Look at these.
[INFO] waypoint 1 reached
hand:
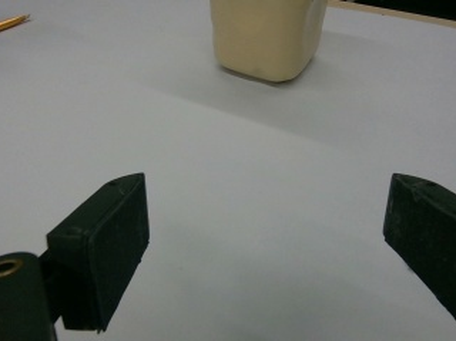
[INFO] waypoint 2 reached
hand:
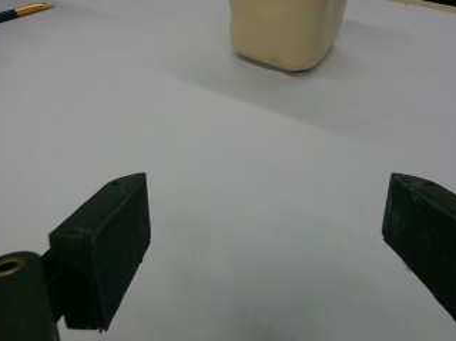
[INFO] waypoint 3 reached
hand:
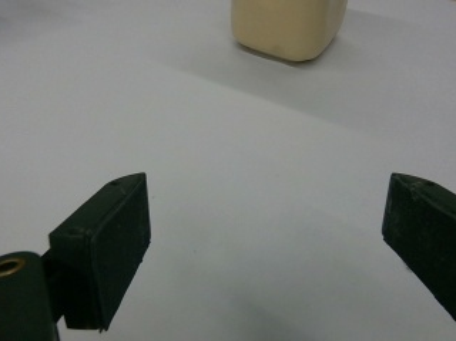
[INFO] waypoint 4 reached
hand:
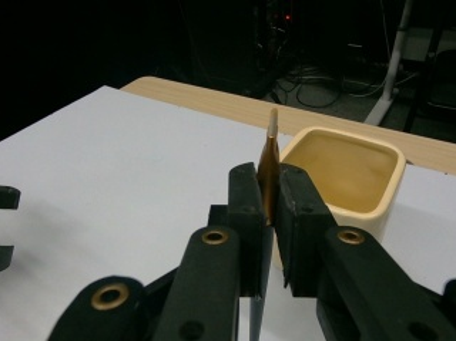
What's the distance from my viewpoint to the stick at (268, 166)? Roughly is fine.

Approx. 0.10 m.

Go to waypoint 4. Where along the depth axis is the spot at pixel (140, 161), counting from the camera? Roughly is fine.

Approx. 0.43 m.

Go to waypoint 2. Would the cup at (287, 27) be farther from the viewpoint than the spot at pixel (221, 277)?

Yes.

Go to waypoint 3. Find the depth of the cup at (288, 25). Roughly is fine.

Approx. 0.23 m.

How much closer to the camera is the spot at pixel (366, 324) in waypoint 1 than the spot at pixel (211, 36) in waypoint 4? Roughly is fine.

1.47 m.

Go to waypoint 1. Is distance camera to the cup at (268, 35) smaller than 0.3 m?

Yes.

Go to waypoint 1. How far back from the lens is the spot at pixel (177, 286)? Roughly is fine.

Approx. 0.16 m.

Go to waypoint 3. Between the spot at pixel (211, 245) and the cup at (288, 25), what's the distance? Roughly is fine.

Approx. 0.17 m.

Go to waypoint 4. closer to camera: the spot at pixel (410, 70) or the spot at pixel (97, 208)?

The spot at pixel (97, 208).

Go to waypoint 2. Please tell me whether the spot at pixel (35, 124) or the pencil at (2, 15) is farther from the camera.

The pencil at (2, 15).

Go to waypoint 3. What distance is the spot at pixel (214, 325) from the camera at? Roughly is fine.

Approx. 0.13 m.

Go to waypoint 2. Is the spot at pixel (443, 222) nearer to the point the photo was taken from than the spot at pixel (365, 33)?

Yes.

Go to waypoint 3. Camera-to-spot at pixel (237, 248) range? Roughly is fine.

Approx. 0.16 m.

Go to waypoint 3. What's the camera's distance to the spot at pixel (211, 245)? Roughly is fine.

Approx. 0.16 m.

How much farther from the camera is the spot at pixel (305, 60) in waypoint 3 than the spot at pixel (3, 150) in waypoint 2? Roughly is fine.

0.04 m.

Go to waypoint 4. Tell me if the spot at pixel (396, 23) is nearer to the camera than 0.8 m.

No.

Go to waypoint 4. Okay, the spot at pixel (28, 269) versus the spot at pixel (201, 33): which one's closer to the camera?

The spot at pixel (28, 269).

